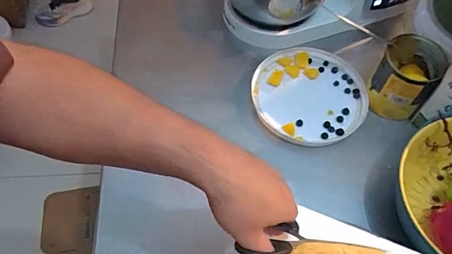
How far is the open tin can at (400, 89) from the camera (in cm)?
69.6
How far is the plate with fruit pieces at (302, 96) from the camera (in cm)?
73.7
